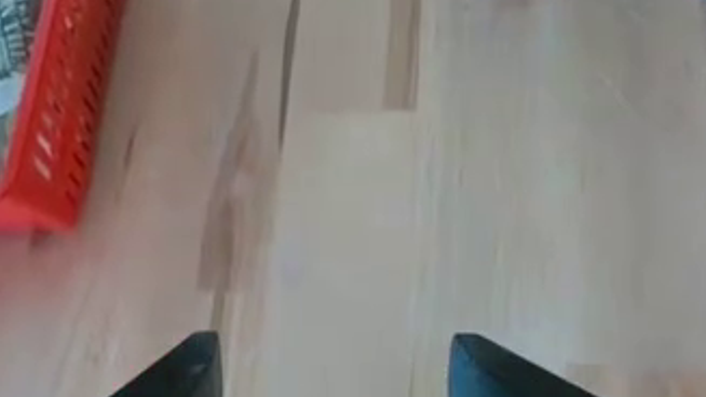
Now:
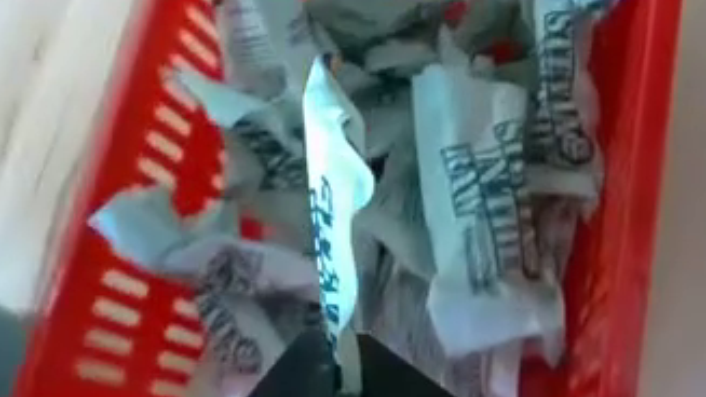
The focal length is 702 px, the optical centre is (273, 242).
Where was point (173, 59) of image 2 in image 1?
out of view
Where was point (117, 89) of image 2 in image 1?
out of view
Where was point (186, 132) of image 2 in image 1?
out of view
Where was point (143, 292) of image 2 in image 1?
out of view
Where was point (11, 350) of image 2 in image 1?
out of view
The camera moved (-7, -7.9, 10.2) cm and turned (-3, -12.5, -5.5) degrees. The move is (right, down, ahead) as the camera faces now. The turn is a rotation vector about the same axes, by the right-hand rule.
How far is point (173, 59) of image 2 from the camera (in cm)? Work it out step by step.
Match in image 1: out of view, so can't triangulate
Depth by eye ≈ 17.2 cm
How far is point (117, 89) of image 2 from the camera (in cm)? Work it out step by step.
Match in image 1: out of view, so can't triangulate
Depth by eye ≈ 16.1 cm
